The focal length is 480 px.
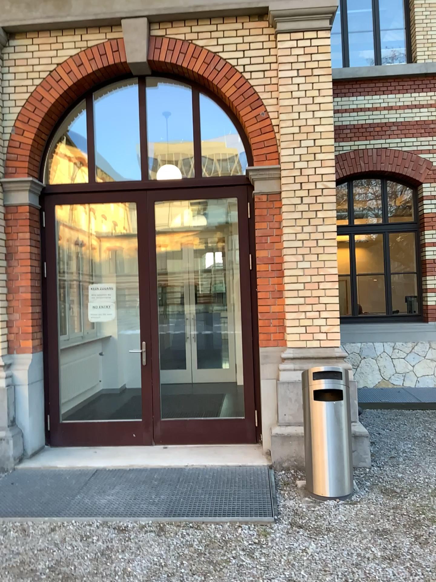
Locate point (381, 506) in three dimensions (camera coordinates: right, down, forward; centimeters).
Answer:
(123, 167, 363)

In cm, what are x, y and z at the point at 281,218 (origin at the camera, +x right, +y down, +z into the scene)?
(63, -65, 475)

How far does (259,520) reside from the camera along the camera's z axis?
3451mm

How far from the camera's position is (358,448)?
15.2ft

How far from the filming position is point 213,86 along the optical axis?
16.4 feet

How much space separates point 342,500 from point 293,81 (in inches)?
149

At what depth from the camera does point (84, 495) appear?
12.8 feet

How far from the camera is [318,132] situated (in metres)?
4.73

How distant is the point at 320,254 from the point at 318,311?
1.80 ft

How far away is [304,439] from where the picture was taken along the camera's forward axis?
4.52m

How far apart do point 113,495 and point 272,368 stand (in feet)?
5.99

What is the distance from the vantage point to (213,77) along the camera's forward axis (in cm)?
494

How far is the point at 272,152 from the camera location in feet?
15.9

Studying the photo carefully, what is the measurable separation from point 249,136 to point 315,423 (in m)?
2.87

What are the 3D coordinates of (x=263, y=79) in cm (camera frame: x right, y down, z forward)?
(47, -207, 489)

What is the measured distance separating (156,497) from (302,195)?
3001mm

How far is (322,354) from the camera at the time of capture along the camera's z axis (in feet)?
15.1
